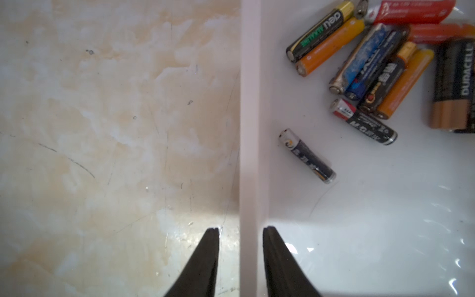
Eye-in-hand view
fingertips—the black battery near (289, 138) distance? 6.7 centimetres.
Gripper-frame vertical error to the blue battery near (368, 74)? 7.9 centimetres up.
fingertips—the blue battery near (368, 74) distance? 12.2 centimetres.
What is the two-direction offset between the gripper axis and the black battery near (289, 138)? 3.3 centimetres right, 4.2 centimetres up.
